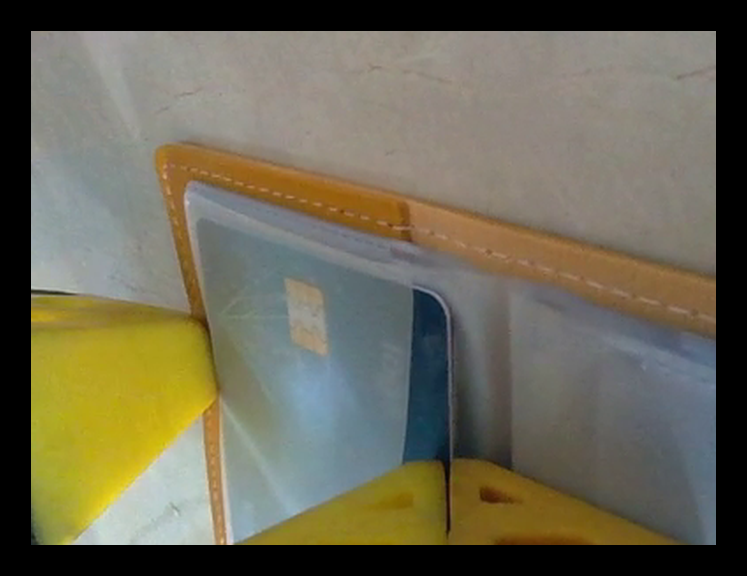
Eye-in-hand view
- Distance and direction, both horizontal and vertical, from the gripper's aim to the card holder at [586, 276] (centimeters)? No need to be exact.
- 1 cm right; 4 cm up.
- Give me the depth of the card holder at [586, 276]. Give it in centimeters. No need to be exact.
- About 7 cm.
